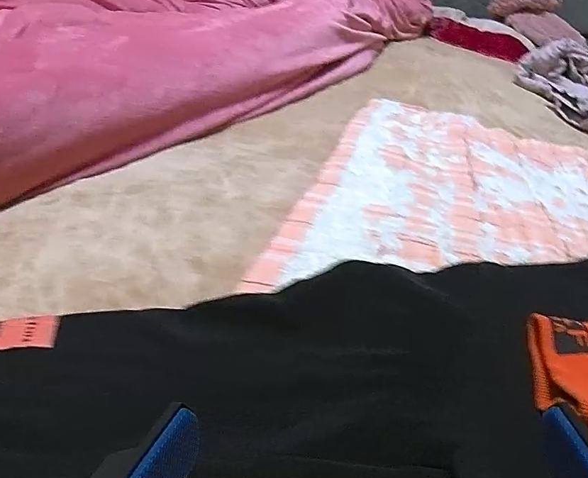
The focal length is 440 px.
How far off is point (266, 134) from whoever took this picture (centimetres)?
Depth: 51.0 centimetres.
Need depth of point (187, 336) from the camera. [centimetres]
22.8 centimetres.
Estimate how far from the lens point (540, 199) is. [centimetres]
That's 41.6 centimetres.
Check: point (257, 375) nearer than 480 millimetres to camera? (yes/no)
Yes.
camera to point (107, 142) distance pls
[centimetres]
41.2 centimetres or so.
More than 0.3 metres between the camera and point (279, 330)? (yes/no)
No.
